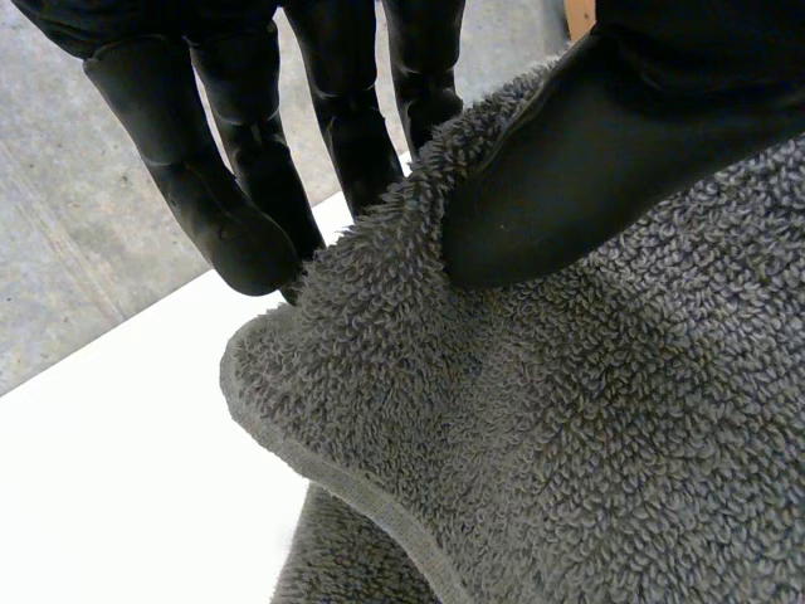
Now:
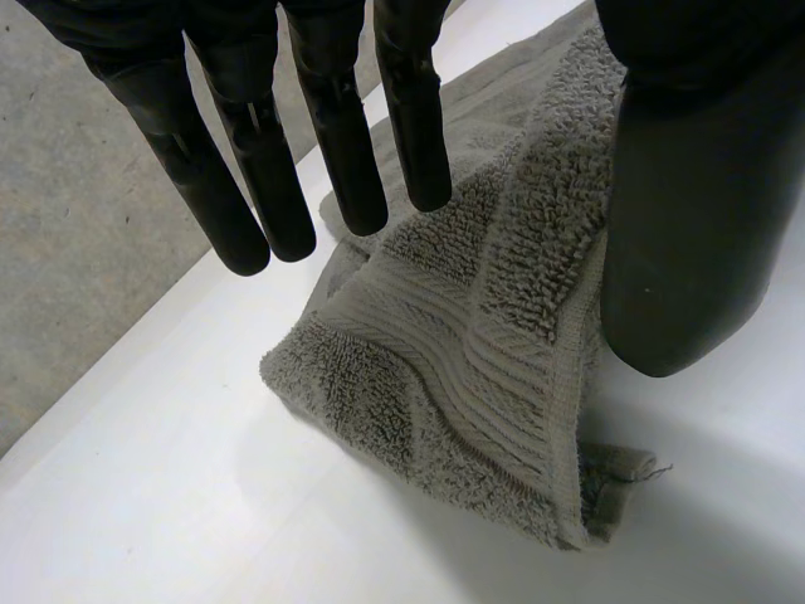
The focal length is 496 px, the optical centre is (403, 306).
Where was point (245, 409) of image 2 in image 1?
out of view
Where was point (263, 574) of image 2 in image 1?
out of view
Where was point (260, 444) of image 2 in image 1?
out of view
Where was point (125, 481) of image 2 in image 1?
out of view
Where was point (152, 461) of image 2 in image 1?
out of view
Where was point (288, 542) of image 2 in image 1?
out of view
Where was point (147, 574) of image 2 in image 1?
out of view
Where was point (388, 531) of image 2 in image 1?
out of view
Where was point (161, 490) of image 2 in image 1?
out of view
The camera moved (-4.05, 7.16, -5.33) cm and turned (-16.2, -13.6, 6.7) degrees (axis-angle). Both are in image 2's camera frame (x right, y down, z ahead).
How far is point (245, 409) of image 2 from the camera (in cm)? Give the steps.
Match in image 1: out of view, so can't triangulate
Depth by eye ≈ 31.5 cm
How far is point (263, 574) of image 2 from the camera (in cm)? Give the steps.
Match in image 1: out of view, so can't triangulate
Depth by eye ≈ 21.2 cm
